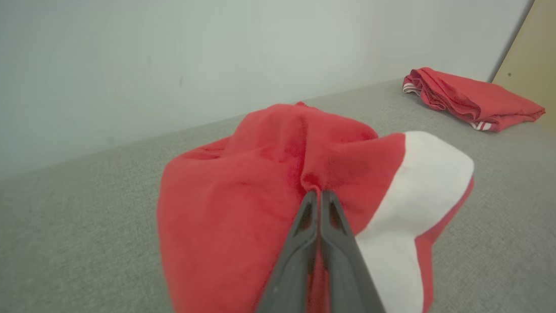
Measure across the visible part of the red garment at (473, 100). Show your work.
True size ≈ 18.5 cm
Endpoints: (411, 71), (519, 122)
Size in pixels = √((519 - 411)² + (122 - 71)²) = 119 px
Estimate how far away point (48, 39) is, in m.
0.263
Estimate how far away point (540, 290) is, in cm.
17.1
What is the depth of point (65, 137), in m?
0.326
